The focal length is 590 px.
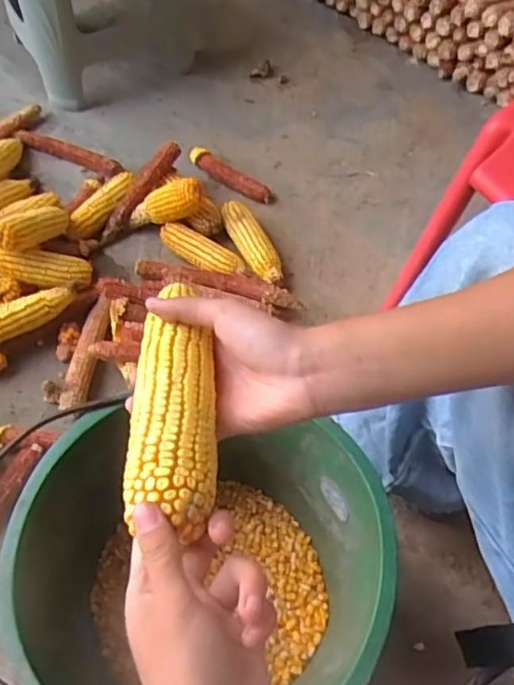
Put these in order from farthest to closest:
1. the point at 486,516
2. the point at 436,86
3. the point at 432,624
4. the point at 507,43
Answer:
the point at 436,86 → the point at 507,43 → the point at 432,624 → the point at 486,516

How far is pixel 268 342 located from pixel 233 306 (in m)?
0.030

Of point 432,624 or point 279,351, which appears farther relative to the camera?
point 432,624

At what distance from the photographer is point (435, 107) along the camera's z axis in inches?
43.62

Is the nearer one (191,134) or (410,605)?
(410,605)

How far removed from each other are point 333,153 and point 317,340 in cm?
78.8

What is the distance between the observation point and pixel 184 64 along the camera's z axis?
3.672 ft

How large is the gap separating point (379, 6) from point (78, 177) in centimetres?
66.0

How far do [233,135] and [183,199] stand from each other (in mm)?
259

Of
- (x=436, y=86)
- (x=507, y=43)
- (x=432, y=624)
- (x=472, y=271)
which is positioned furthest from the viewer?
(x=436, y=86)

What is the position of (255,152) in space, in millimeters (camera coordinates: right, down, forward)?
(-3, -334, 1047)

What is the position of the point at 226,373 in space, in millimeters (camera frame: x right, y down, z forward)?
(-19, 19, 364)

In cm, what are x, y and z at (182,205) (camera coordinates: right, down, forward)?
(-11.0, -20.2, 87.8)

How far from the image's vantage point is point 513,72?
1.044m

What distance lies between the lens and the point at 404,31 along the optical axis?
1.145 m

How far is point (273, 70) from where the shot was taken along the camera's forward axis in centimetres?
112.9

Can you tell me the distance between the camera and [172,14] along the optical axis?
45.58 inches

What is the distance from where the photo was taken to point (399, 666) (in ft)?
2.147

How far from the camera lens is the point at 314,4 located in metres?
1.251

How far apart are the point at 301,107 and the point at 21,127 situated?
0.501 meters

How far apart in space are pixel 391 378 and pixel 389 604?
0.737 ft

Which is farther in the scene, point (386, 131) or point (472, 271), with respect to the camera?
point (386, 131)

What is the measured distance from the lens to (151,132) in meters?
1.066
